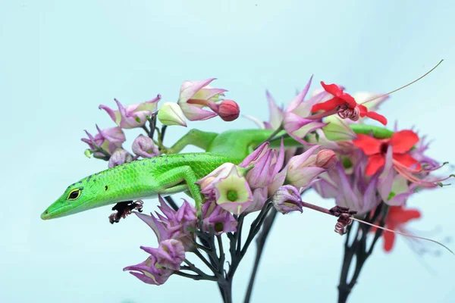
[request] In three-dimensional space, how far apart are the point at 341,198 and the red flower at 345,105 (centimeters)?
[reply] 6.0
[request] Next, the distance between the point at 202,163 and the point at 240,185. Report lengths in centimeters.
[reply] 3.5
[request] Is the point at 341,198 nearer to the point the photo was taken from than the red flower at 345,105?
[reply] No
